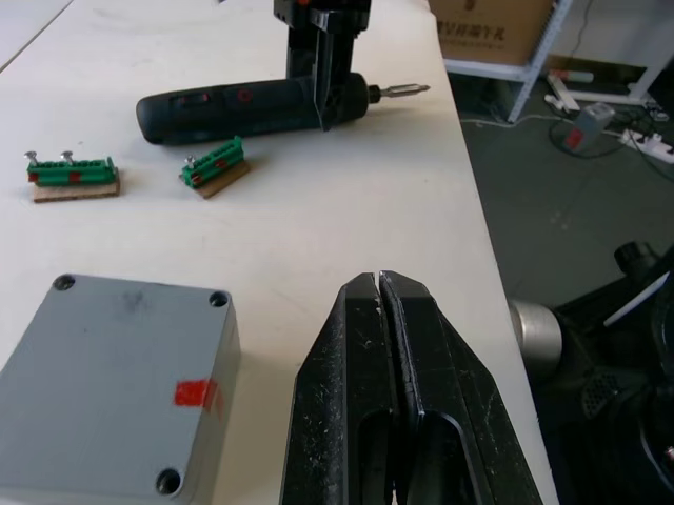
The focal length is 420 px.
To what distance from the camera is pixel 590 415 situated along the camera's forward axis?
286 millimetres

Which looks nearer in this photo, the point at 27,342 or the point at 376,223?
the point at 27,342

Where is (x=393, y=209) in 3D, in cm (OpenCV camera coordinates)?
(3.8, -2.9, 28.8)

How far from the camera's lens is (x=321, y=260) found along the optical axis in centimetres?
25.4

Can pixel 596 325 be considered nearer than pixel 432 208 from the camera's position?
No

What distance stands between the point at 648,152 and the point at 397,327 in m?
1.930

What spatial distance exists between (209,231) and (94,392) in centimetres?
13.0

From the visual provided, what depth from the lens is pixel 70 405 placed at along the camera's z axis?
138 millimetres

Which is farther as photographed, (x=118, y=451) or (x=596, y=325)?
(x=596, y=325)

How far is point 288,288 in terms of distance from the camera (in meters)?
0.238

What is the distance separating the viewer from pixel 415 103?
37.4cm

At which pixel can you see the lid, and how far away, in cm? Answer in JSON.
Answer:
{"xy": [106, 359], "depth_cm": 14.9}

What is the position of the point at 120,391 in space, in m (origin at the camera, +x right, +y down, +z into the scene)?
(-0.076, 0.049, 0.143)

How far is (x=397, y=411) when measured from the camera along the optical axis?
0.199 feet

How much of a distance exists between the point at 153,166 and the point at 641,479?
366 millimetres

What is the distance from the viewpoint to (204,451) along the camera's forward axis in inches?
5.93

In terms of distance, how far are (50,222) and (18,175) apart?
5.0cm

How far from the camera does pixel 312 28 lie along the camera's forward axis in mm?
292
